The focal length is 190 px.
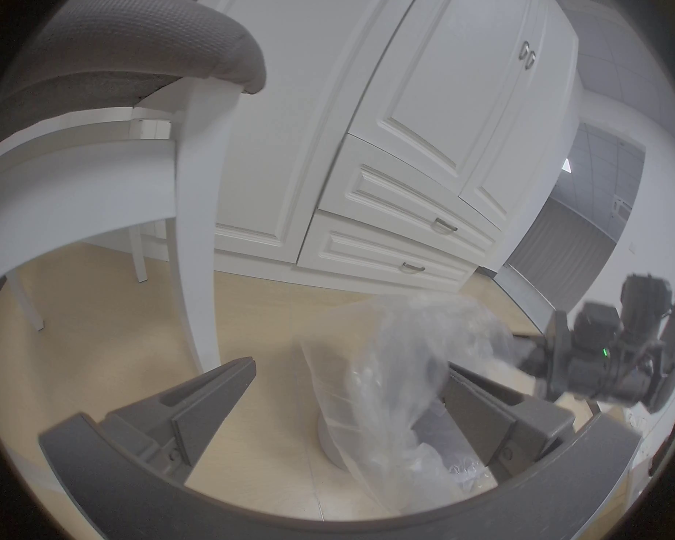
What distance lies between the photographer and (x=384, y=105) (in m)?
0.318

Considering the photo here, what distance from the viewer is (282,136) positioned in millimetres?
325

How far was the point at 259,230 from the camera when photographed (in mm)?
448

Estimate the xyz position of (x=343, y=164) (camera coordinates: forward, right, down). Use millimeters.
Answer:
(378, 14, -231)

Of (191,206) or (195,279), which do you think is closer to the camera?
(191,206)

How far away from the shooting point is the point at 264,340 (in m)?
0.404

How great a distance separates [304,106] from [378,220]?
1.050ft

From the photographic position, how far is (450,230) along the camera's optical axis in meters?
0.562

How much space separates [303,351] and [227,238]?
336 millimetres

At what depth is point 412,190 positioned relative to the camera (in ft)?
1.475

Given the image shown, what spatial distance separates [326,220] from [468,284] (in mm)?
1411

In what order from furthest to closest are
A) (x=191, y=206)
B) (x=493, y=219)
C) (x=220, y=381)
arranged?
1. (x=493, y=219)
2. (x=191, y=206)
3. (x=220, y=381)

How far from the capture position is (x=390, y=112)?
0.330 metres

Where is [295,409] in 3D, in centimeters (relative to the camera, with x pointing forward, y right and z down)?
(30.8, -8.0, 26.8)

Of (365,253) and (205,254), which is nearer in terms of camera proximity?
(205,254)

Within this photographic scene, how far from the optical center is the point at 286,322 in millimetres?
470

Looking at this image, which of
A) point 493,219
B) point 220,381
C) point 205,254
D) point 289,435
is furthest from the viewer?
point 493,219

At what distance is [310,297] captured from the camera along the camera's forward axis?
0.580 meters

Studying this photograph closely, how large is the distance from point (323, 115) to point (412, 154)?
0.230m

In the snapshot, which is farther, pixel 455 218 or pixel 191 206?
pixel 455 218

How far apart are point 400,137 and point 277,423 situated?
643 millimetres

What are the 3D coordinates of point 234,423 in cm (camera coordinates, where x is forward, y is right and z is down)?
(24.4, -17.8, 26.4)

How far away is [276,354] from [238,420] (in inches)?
6.32
